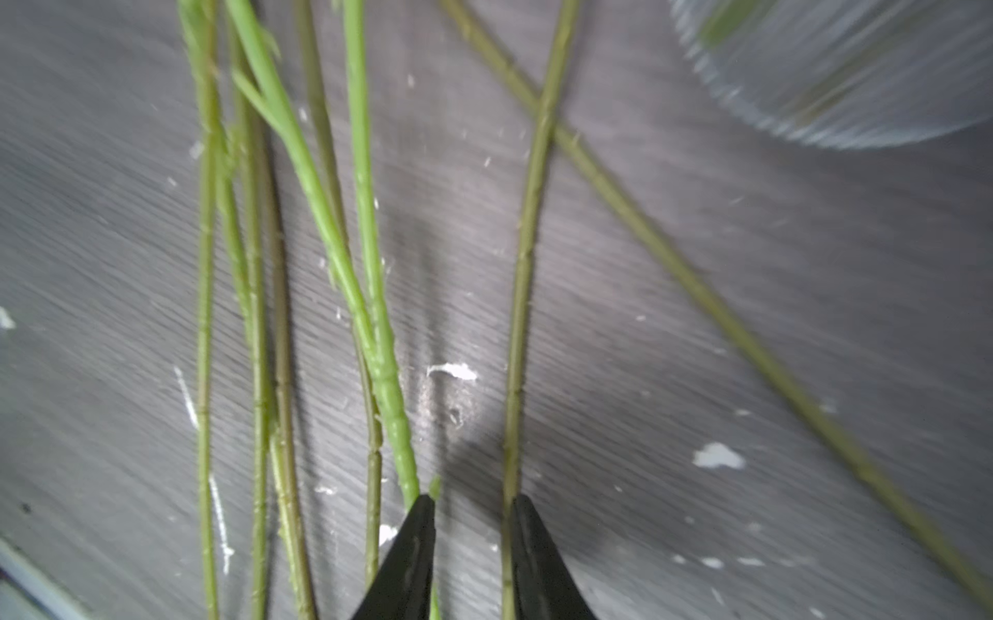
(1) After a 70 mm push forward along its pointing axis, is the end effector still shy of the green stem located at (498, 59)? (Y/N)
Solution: N.
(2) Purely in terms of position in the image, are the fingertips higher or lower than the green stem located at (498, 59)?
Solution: Lower.
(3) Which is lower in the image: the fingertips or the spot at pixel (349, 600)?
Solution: The spot at pixel (349, 600).
